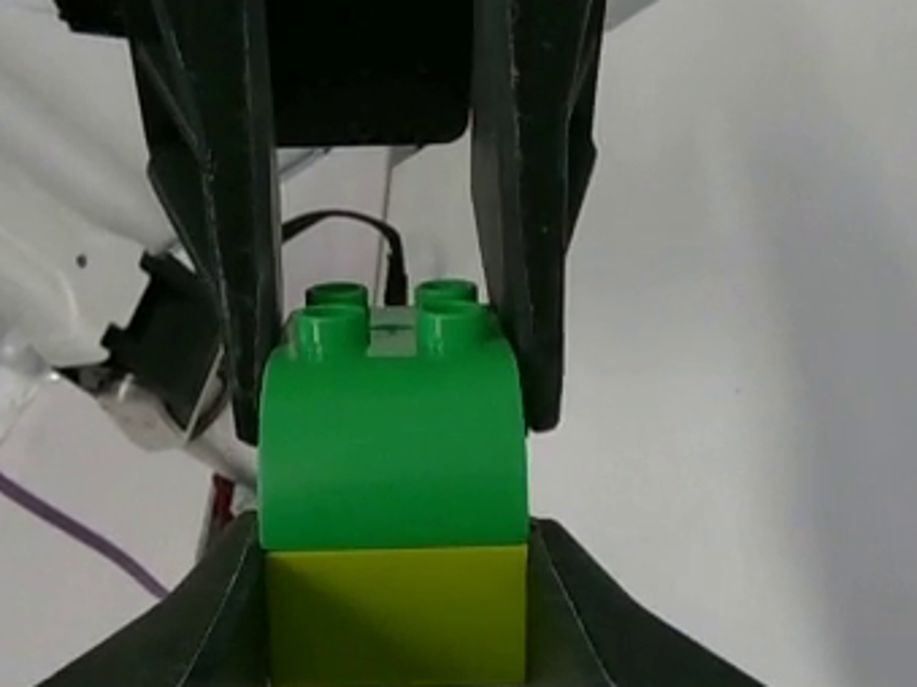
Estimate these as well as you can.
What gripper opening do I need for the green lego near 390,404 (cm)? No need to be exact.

3

